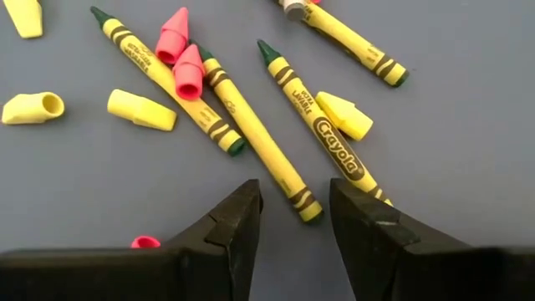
To be aimed dead at the Crayola crayon located at (329,143), I should move in my camera view up.
For the fingertips to be even with the Crayola crayon located at (329,143), the arm must advance 0.8cm.
Measured left/right from the fingertips, the Crayola crayon located at (329,143) sits 1.4cm right.
